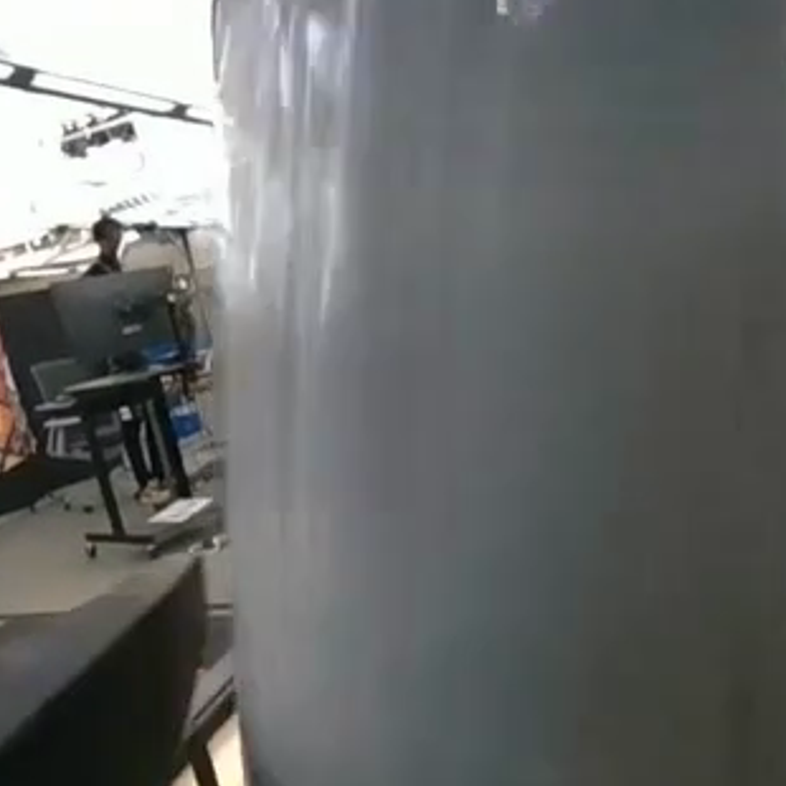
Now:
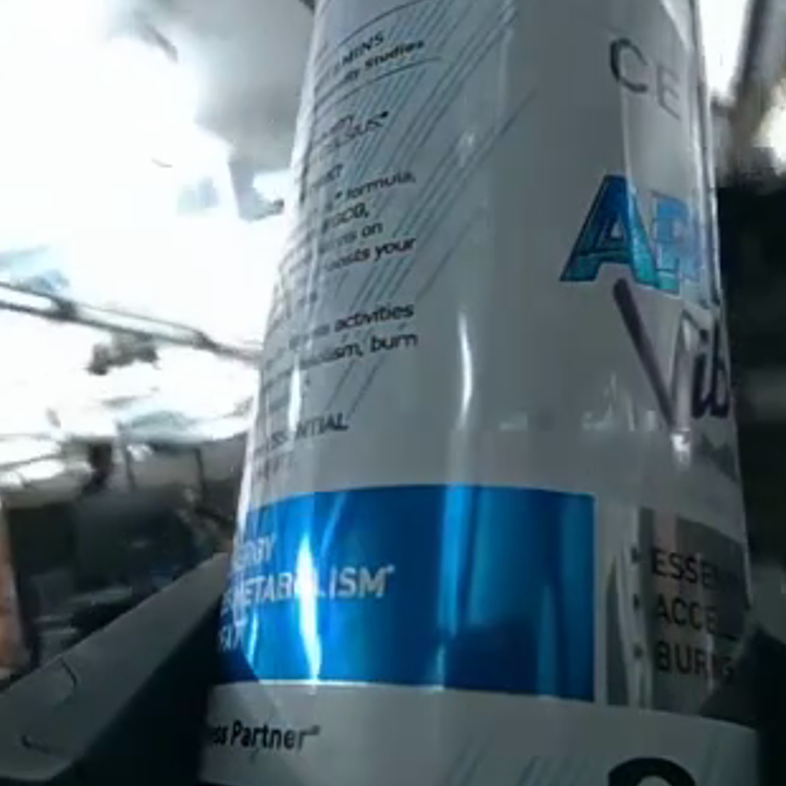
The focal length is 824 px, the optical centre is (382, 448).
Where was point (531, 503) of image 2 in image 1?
moved
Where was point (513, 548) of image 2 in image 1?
moved
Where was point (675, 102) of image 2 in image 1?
out of view
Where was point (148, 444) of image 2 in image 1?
[133, 229]
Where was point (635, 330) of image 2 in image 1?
moved
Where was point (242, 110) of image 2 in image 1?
out of view
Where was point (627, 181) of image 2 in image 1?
out of view
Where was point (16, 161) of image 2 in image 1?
out of view
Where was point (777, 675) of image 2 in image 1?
on the gripper
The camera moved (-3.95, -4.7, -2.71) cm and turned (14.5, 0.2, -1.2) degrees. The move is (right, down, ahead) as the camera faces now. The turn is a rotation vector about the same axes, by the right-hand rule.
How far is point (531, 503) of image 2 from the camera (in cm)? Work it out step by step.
Match in image 1: it moved, so can't triangulate
Depth ≈ 6.8 cm
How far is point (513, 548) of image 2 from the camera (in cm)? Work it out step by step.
Match in image 1: it moved, so can't triangulate
Depth ≈ 6.7 cm
